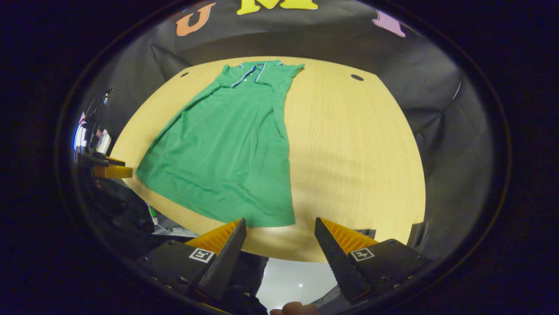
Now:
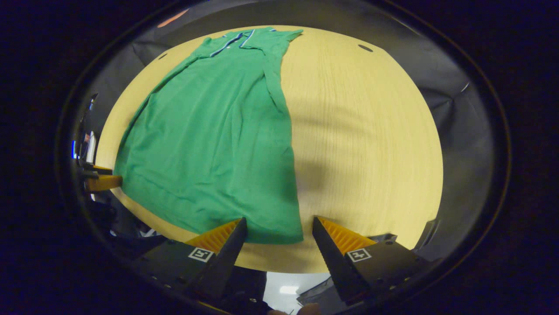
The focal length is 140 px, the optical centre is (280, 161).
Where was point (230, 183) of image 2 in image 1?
[246, 181]
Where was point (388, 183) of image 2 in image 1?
[362, 186]
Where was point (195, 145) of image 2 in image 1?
[223, 155]
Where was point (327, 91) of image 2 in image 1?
[316, 122]
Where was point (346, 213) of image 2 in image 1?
[327, 206]
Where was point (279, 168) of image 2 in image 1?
[280, 172]
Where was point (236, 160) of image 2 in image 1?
[252, 166]
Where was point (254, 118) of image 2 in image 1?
[265, 140]
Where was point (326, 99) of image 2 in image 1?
[314, 127]
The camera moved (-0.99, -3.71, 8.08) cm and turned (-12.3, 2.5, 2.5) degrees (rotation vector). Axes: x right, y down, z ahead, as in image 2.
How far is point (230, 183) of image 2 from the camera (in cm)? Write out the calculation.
Match in image 1: (246, 181)
Lens distortion: small
Corrected for the turn = (246, 181) rotated by (12.3, -2.5, -2.5) degrees = (240, 152)
Shift in y = 152 - 183 = -31 px
Pixels from centre = 152 - 161 = -9 px
Depth = (focal length * move down - pixels from centre * move ahead) / shift = (140 * (-3.71) - (-9) * 8.08) / (-31) = (-519.4 - (-72.72)) / (-31) = -446.68 / (-31) = 14.4 cm
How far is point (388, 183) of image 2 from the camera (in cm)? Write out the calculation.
Match in image 1: (362, 186)
Lens distortion: too large to triangulate
Estimated depth: about 14.9 cm
